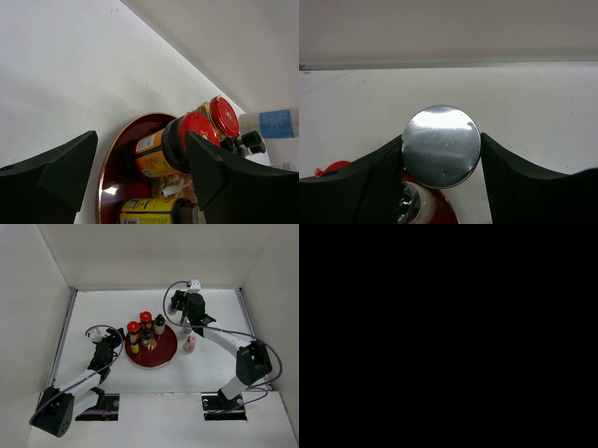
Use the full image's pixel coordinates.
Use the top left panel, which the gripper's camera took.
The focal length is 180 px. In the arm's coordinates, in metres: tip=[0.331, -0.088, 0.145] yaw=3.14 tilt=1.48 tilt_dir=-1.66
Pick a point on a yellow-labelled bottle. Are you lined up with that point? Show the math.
Yellow-labelled bottle: at (149, 210)
Where the gripper would land if it went straight down: (74, 168)
Gap right in the picture ≈ 0.068 m
Gap up in the picture ≈ -0.049 m
Picture right, in the arm's axes = (cos(yaw), sin(yaw)) = (cos(3.14), sin(3.14)) = (-1.000, 0.002)
Picture up, in the arm's axes = (-sin(yaw), cos(yaw)) = (-0.002, -1.000)
Move = gap right * picture right + gap up * picture up = 0.068 * (-1.000, 0.002) + (-0.049) * (-0.002, -1.000) = (-0.068, 0.049) m
Goal = tip + move = (0.331, -0.088) + (-0.068, 0.049) = (0.263, -0.039) m
Distance to move = sqrt((-0.068)^2 + 0.049^2) = 0.084 m
Lined up (within 0.02 m)? 0.084 >= 0.02, so no
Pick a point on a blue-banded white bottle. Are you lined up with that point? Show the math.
Blue-banded white bottle: at (273, 123)
Where the gripper would land if it went straight down: (74, 168)
Gap right in the picture ≈ 0.294 m
Gap up in the picture ≈ 0.101 m
Picture right, in the arm's axes = (cos(yaw), sin(yaw)) = (cos(3.14), sin(3.14)) = (-1.000, 0.002)
Picture up, in the arm's axes = (-sin(yaw), cos(yaw)) = (-0.002, -1.000)
Move = gap right * picture right + gap up * picture up = 0.294 * (-1.000, 0.002) + 0.101 * (-0.002, -1.000) = (-0.294, -0.100) m
Goal = tip + move = (0.331, -0.088) + (-0.294, -0.100) = (0.037, -0.188) m
Distance to move = sqrt((-0.294)^2 + (-0.100)^2) = 0.311 m
Lined up (within 0.02 m)? 0.311 >= 0.02, so no
